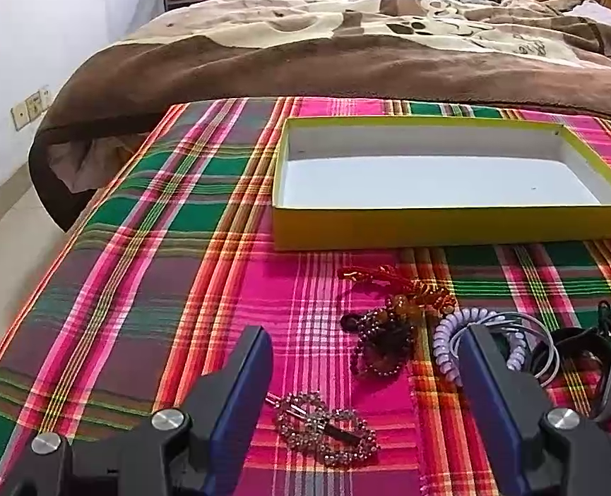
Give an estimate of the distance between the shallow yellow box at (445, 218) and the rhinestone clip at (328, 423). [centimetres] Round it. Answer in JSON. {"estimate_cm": 15}
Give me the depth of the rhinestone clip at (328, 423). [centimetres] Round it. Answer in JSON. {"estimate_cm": 19}
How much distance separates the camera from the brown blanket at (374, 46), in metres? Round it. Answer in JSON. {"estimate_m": 0.89}
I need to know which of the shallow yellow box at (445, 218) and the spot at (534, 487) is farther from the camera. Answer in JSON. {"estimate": "shallow yellow box at (445, 218)"}
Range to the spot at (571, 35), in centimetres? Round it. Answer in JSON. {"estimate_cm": 111}
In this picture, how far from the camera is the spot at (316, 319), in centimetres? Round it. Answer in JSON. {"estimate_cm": 24}
